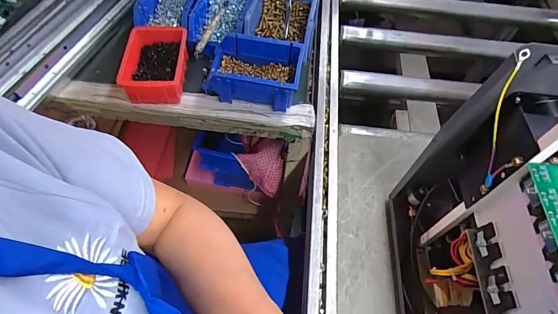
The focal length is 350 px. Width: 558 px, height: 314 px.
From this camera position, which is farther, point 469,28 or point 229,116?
point 469,28

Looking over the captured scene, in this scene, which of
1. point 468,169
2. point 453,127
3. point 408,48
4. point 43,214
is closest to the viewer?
point 43,214

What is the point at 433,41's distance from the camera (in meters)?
0.806

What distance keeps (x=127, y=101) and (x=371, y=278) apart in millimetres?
490

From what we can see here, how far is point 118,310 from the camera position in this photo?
0.238m

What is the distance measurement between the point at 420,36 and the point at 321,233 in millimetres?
567

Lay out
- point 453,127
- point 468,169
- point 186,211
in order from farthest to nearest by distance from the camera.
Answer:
point 468,169 → point 453,127 → point 186,211

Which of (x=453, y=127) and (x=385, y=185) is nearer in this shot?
(x=453, y=127)

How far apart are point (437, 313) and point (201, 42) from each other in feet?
1.818

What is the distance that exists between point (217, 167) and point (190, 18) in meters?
0.325

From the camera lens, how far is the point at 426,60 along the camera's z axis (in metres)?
0.838

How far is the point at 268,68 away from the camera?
2.049 feet

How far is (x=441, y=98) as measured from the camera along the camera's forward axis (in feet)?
2.405

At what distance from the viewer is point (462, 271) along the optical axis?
382 millimetres

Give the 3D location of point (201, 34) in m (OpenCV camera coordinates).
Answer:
(-0.146, -0.231, 0.650)

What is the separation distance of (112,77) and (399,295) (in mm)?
598

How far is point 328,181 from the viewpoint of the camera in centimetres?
57.2

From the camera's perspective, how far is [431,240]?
48.4cm

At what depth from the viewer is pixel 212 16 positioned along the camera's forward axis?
68.0 cm

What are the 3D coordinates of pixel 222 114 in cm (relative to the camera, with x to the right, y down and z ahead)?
(-9.7, -7.3, 59.3)

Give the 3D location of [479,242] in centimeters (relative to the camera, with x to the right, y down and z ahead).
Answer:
(21.4, 9.1, 36.8)

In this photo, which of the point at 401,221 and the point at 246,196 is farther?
the point at 246,196

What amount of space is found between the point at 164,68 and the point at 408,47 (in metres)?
0.557
